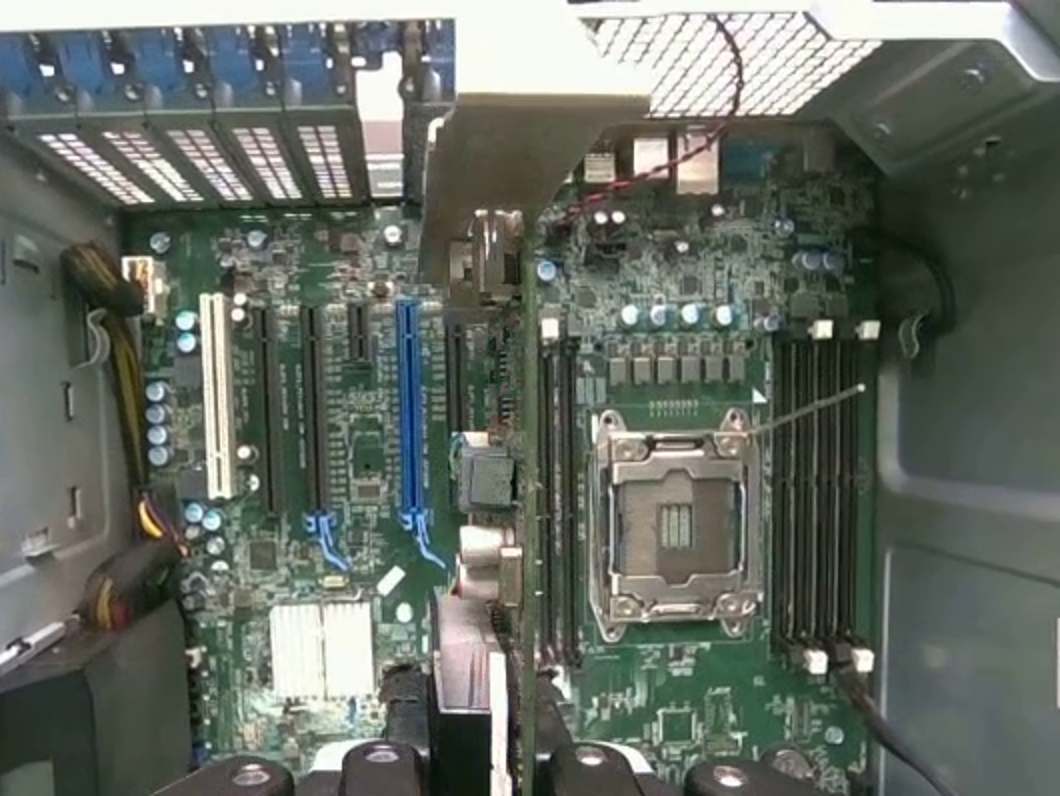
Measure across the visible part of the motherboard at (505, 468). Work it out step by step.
Physical size: about 31.9 cm
Opposite edges: (151, 468), (873, 468)
Apparent size = 873 - 151 = 722 px
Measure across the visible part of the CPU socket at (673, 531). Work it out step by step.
Physical size: about 8.3 cm
Opposite edges: (672, 433), (675, 621)
Apparent size = sqrt((675 - 672)^2 + (621 - 433)^2) = 188 px
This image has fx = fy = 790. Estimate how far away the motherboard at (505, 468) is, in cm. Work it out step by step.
Depth = focal length * physical size / apparent size = 790 * 31.9 / 722 = 34.9 cm
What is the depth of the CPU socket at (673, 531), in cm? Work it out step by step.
Depth = focal length * physical size / apparent size = 790 * 8.3 / 188 = 34.9 cm
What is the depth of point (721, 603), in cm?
34.8
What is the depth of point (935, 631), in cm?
31.4
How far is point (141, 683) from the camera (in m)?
0.278
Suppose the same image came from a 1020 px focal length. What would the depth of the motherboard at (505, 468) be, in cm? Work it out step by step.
Depth = focal length * physical size / apparent size = 1020 * 31.9 / 722 = 45.1 cm
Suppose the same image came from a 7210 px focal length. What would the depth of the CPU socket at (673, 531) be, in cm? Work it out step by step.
Depth = focal length * physical size / apparent size = 7210 * 8.3 / 188 = 318.3 cm
